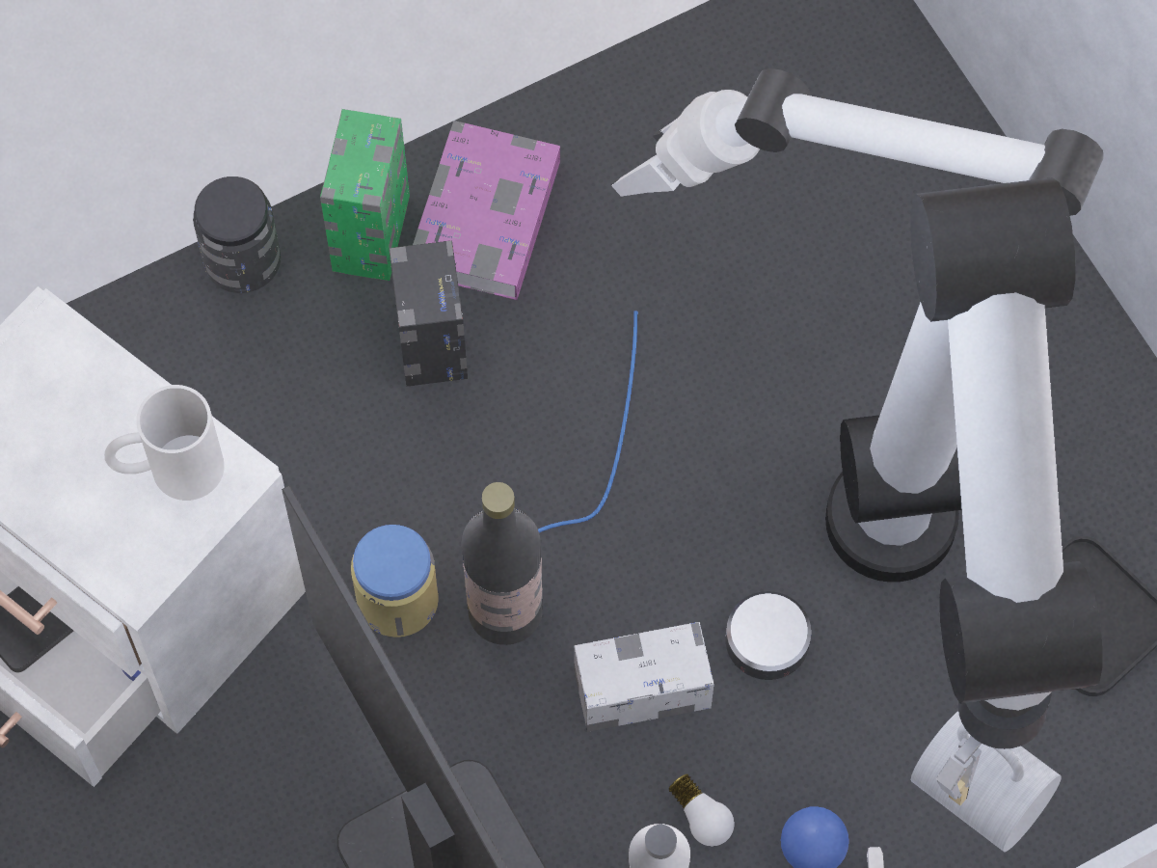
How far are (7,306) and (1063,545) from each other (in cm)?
167.5

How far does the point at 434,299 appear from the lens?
10.139ft

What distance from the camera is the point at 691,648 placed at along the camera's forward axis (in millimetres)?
3016

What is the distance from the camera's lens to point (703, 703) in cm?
305.0

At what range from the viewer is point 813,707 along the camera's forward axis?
3.070m

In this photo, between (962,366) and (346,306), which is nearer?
(962,366)

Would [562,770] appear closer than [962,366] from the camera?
No

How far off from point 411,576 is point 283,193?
1.350m

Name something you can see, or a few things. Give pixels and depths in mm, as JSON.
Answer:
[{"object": "bottle", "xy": [502, 569], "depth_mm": 2917}, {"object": "jar", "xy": [394, 581], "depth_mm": 3001}]

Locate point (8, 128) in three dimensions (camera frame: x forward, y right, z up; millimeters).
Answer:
(4285, -798, 427)

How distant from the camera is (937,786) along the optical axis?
275.3cm

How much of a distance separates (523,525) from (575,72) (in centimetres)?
66.4

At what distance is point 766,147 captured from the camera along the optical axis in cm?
294.9

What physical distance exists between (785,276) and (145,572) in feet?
2.701

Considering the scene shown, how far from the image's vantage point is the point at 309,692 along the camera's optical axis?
3.076 m

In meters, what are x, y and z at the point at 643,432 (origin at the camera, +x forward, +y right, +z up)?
(3.190, 0.068, 0.002)

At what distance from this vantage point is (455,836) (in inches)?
108.10

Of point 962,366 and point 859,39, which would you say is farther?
point 859,39
